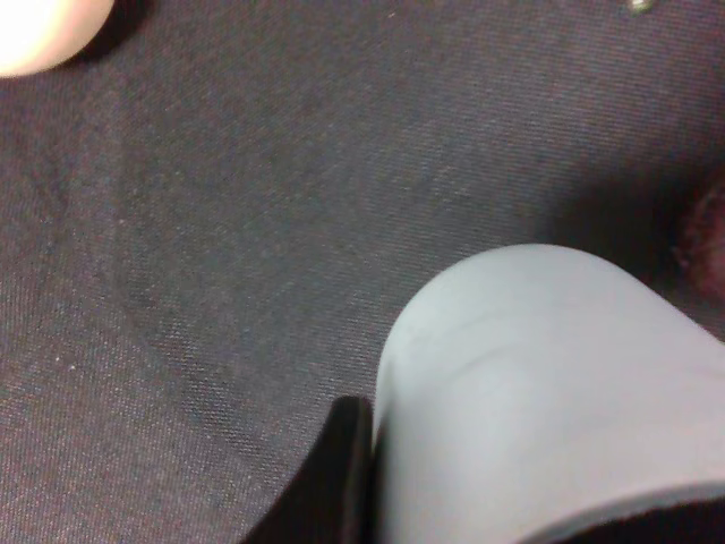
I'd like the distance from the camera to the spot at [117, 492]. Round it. 32 centimeters
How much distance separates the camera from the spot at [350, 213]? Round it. 28 centimeters
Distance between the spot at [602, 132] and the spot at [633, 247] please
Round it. 5 centimeters
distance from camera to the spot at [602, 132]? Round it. 27 centimeters
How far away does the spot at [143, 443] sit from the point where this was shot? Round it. 31 centimeters
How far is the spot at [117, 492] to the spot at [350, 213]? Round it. 17 centimeters
